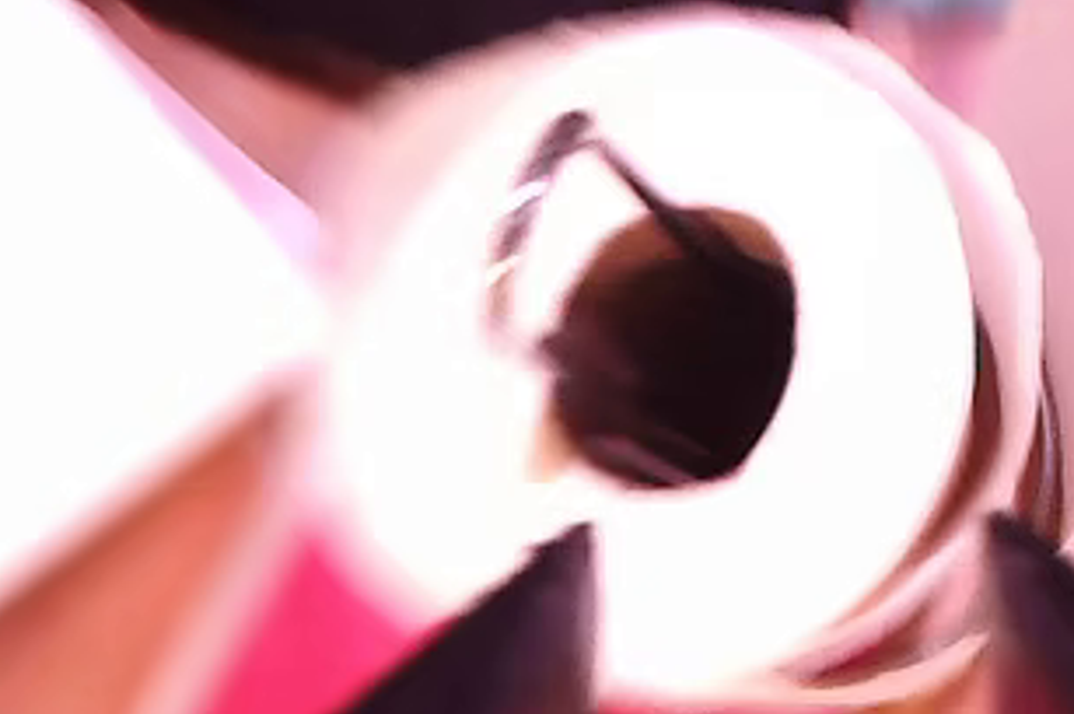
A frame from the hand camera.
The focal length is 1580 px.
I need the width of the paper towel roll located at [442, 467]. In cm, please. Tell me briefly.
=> I'd put it at 10.0 centimetres.
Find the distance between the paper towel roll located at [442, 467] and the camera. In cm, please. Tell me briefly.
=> Estimated at 24.2 centimetres.
